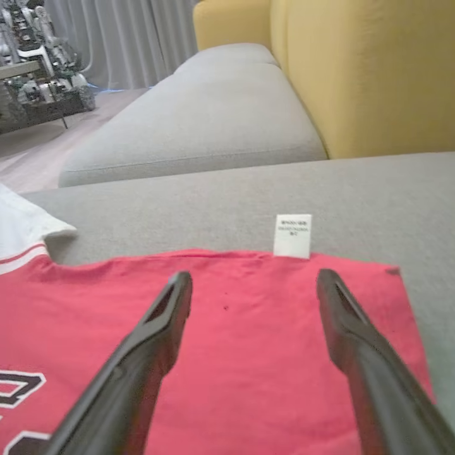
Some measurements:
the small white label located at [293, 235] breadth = 2.6 centimetres
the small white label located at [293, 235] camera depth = 22.6 centimetres
